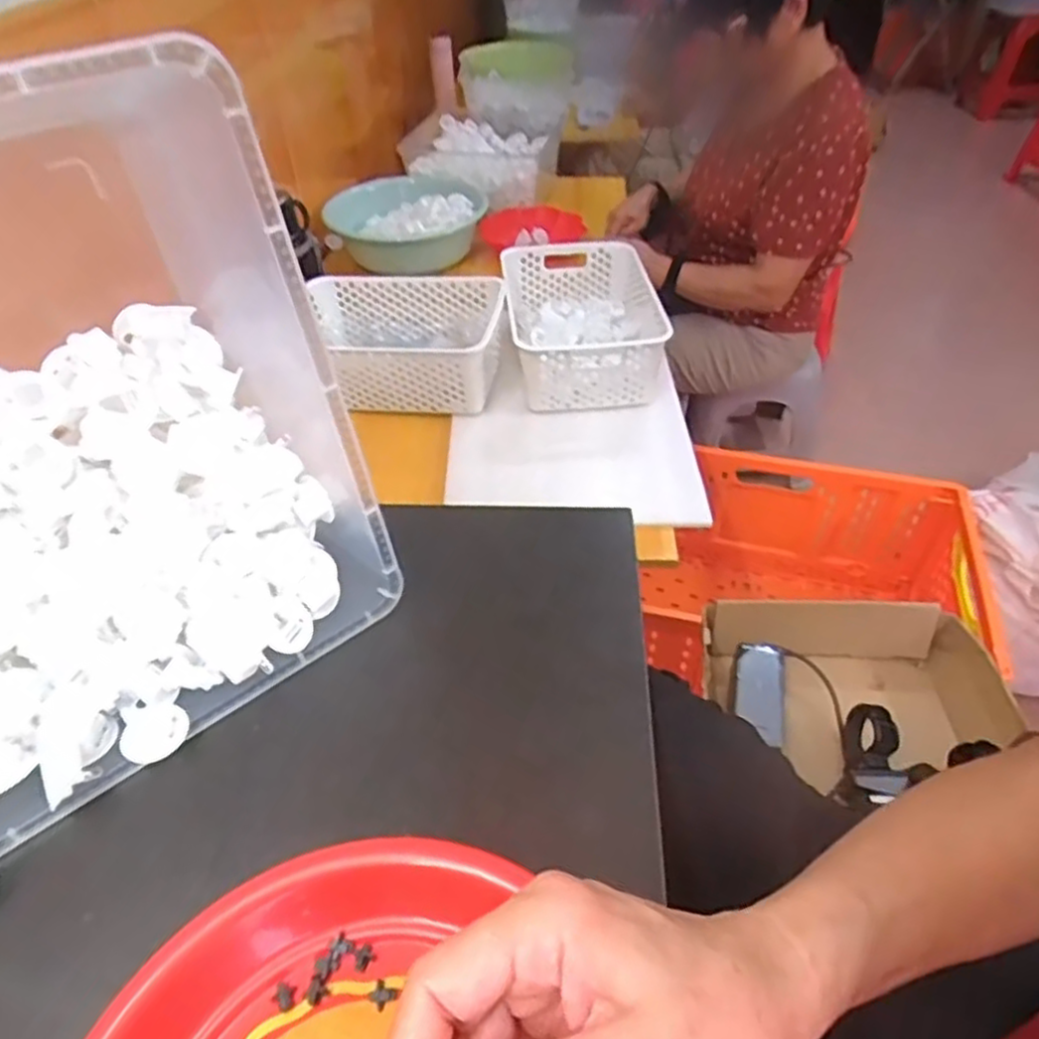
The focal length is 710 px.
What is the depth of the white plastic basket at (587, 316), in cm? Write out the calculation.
Edges: (509, 326), (671, 326)
True span ≈ 24.0 cm
Span in pixels = 671 − 509 = 162 px
Distance from the camera = focal length × true span ÷ span in pixels = 710 × 24.0 ÷ 162 = 105.2 cm
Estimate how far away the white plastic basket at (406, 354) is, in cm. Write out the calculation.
Edges: (319, 330), (505, 330)
True span ≈ 26.9 cm
Span in pixels = 505 − 319 = 186 px
Distance from the camera = focal length × true span ÷ span in pixels = 710 × 26.9 ÷ 186 = 102.7 cm
